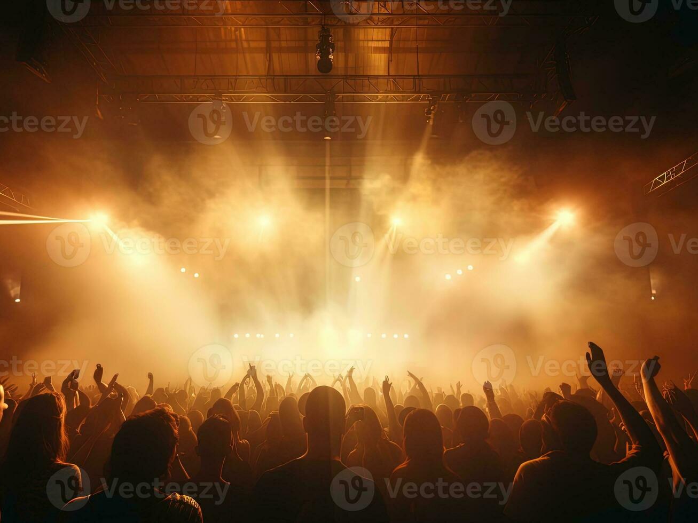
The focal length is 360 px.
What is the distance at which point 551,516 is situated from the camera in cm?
196

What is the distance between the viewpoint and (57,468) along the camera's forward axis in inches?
74.0

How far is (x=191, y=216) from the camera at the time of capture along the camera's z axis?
1351cm

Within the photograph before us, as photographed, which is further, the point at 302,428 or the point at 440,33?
the point at 440,33

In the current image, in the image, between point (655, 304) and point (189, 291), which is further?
point (189, 291)

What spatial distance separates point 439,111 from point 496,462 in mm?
8040

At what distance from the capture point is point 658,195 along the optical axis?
10639 millimetres

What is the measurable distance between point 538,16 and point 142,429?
8858 millimetres

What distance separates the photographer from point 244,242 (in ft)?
48.1

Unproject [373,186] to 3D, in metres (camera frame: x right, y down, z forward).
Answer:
(0.83, -2.82, 13.64)

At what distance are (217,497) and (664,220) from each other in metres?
12.8

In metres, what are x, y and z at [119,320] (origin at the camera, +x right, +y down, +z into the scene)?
(-9.00, 2.30, 13.43)

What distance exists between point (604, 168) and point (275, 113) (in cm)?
965

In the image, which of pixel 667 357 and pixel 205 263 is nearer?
pixel 667 357

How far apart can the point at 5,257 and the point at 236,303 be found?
27.6 feet

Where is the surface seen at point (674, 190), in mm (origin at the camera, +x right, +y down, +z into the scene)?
(8516, -1882, 10230)

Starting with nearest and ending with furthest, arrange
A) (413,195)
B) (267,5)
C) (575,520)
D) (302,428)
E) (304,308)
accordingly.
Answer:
(575,520)
(302,428)
(267,5)
(413,195)
(304,308)

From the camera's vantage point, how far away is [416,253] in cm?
1598

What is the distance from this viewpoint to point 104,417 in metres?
3.24

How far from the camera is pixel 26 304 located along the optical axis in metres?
10.6

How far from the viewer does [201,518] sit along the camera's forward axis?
158 cm

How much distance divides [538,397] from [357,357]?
9.05 meters

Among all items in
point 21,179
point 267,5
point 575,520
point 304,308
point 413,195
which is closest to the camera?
point 575,520
